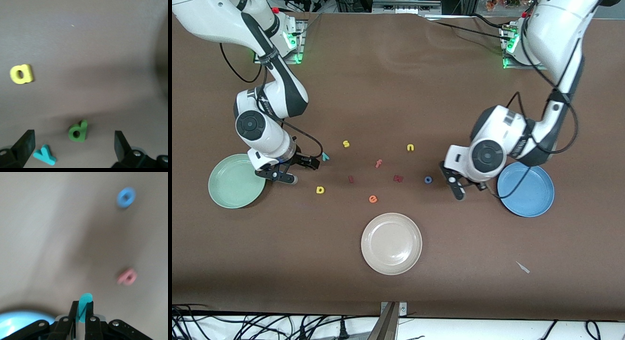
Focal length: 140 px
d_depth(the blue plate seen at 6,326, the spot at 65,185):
0.049 m.
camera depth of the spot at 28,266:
0.232 m.
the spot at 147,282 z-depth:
0.259 m.
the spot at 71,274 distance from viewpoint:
0.242 m.
